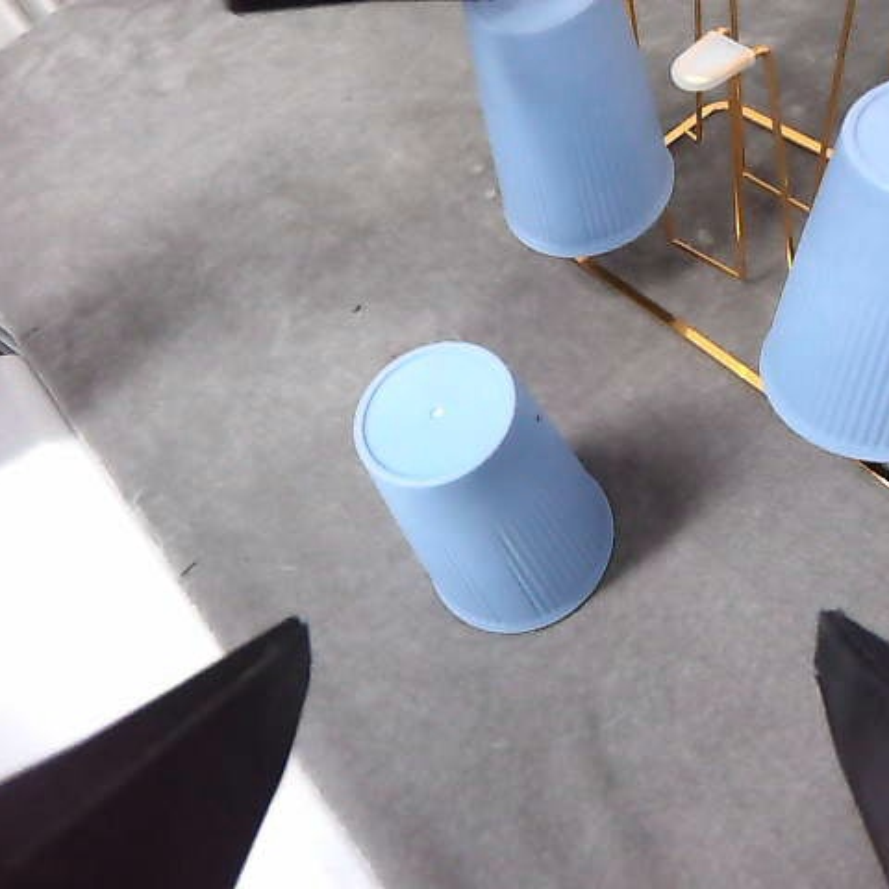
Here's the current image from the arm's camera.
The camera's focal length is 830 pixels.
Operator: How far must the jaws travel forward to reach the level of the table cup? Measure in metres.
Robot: 0.14
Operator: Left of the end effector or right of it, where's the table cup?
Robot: left
